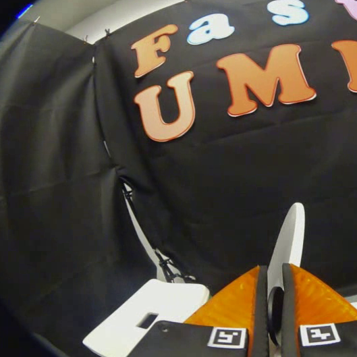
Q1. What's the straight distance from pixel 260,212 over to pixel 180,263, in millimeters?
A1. 666 millimeters

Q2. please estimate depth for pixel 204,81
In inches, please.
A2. 37.0 inches

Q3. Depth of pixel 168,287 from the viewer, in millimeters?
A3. 526 millimeters

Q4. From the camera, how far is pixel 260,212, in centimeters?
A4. 95.3 centimeters

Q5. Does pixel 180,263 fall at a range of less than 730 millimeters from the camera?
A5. no

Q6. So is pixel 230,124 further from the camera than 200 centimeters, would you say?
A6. no

